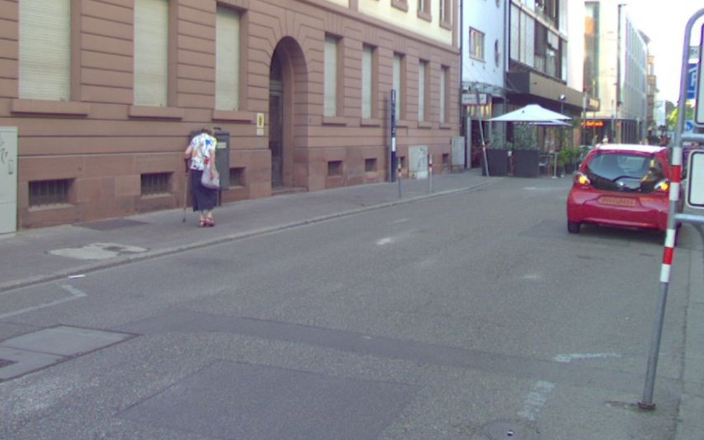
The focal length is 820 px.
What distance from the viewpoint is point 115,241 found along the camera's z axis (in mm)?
11300

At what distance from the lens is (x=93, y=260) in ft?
31.9

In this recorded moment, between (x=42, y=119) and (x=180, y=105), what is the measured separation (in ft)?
12.0

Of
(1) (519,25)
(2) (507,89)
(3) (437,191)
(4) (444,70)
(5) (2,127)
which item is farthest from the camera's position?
(1) (519,25)

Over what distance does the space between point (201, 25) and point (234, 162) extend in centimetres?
290

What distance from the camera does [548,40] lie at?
52.9 m

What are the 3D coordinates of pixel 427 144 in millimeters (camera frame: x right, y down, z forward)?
(2732, -2666, 29931)

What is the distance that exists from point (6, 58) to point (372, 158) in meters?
14.6

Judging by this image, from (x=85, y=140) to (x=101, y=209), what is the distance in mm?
1143

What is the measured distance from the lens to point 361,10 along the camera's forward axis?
2351 centimetres

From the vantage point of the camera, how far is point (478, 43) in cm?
3726

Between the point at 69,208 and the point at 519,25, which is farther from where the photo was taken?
the point at 519,25

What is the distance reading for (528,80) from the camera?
41.0 metres

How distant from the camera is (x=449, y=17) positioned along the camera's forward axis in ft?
106

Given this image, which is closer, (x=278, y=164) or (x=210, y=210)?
(x=210, y=210)

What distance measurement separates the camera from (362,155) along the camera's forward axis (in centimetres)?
2375

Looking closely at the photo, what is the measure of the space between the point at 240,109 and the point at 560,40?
4424 centimetres

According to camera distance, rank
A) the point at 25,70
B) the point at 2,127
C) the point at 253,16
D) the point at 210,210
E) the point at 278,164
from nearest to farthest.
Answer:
the point at 2,127 < the point at 25,70 < the point at 210,210 < the point at 253,16 < the point at 278,164

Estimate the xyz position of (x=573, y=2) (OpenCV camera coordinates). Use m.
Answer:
(16.84, -16.14, 62.77)

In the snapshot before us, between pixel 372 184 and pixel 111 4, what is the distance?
12.7 m

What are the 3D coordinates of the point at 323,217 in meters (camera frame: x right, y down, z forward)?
(-0.53, -0.04, 15.44)

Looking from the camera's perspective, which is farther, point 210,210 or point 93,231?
point 210,210

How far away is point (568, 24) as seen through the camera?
60269 mm
